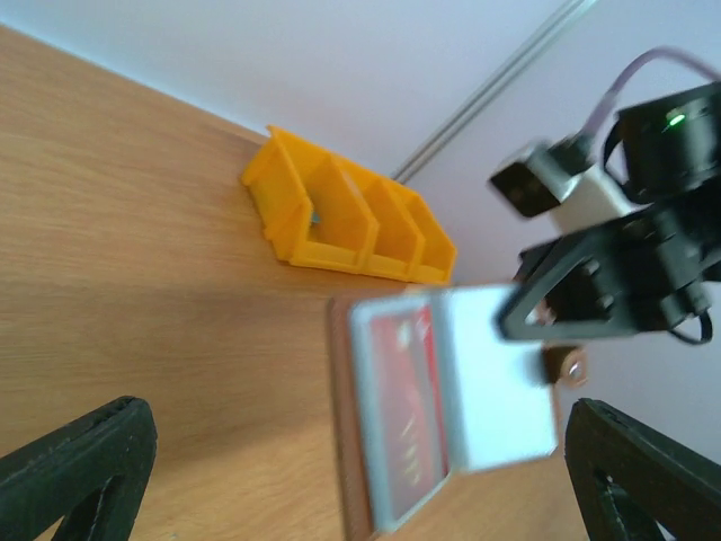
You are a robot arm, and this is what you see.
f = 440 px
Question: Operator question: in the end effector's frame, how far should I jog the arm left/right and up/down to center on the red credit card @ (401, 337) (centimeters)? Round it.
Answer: Right by 2 cm, then down by 5 cm

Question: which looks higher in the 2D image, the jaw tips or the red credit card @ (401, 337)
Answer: The red credit card @ (401, 337)

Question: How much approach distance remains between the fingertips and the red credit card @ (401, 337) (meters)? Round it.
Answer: 0.10 m

